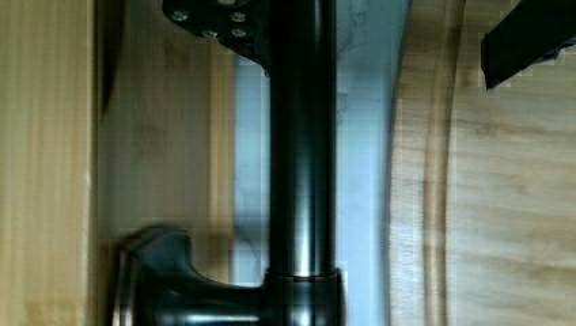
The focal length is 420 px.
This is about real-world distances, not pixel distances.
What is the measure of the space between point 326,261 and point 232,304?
0.031 meters

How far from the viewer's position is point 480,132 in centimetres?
18.9

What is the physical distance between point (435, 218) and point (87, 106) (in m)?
0.152

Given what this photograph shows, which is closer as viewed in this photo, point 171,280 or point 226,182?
point 171,280

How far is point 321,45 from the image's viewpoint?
12.7 cm

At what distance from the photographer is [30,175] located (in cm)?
9.1

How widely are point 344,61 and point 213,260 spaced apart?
0.117 meters

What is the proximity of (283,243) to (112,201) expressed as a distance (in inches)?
1.94

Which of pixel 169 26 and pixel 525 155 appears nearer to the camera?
pixel 169 26

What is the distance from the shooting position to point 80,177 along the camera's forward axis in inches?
3.55

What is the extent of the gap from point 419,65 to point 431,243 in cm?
8.1

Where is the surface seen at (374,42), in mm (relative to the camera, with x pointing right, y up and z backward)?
(40, 58, -212)

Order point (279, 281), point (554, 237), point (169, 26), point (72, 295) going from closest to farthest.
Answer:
point (72, 295) → point (279, 281) → point (169, 26) → point (554, 237)

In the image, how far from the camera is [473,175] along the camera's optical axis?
18.9 centimetres

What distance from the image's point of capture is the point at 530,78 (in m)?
0.188

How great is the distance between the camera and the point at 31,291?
0.295 feet

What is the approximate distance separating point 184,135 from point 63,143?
0.242ft

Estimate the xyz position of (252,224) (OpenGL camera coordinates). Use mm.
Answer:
(-22, -34, -216)

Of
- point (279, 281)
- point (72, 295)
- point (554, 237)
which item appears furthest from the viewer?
point (554, 237)

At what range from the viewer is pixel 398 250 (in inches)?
7.52

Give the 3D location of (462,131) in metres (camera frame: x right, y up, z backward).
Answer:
(0.076, 0.012, -0.190)

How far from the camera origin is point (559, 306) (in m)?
0.184

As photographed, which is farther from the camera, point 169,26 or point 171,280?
point 169,26
